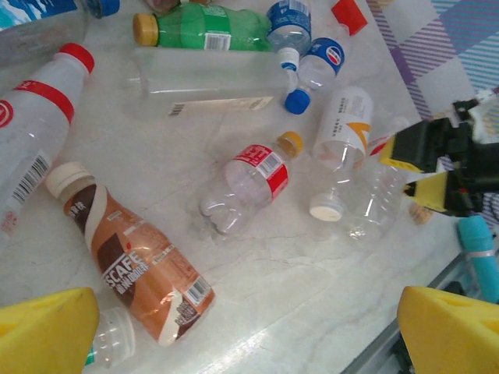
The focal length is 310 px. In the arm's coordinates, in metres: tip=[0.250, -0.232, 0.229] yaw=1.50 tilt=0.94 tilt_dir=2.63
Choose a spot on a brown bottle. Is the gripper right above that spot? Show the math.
Brown bottle: at (141, 266)
Spot straight below the gripper: (136, 304)
Offset right in the picture ~ -0.001 m
Offset up in the picture ~ 0.026 m
Picture right, in the arm's axes = (cos(yaw), sin(yaw)) = (cos(1.50), sin(1.50)) = (0.071, 0.997)
Picture up, in the arm's axes = (-sin(yaw), cos(yaw)) = (-0.997, 0.071)
Move = offset right * picture right + offset up * picture up = -0.001 * (0.071, 0.997) + 0.026 * (-0.997, 0.071) = (-0.026, 0.001) m
Goal = tip + move = (0.250, -0.232) + (-0.026, 0.001) = (0.224, -0.231) m
Distance to move = sqrt((-0.026)**2 + 0.001**2) = 0.026 m
Lined up (within 0.02 m)? 0.026 >= 0.02, so no
